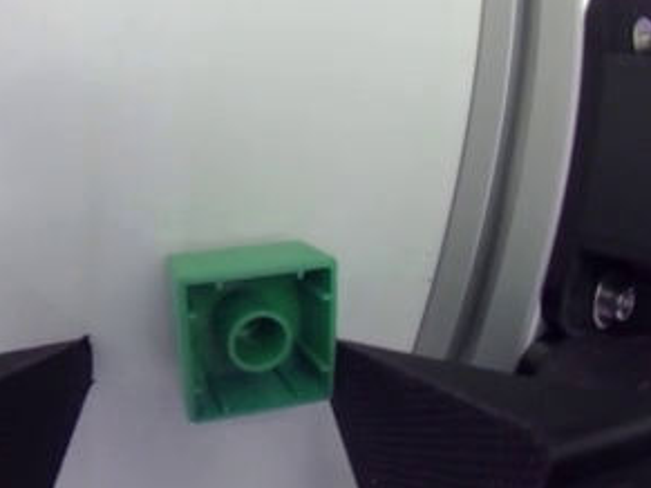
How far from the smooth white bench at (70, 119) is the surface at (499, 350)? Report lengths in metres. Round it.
Approx. 0.11 metres.
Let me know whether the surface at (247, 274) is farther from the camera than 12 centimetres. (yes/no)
No.
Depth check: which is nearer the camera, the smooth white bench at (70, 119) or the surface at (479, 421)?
The surface at (479, 421).
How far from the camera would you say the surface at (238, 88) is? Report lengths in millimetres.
Approx. 108 millimetres.
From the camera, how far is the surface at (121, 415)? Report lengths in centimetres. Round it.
Approx. 11 centimetres.
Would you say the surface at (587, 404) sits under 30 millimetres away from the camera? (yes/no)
No.
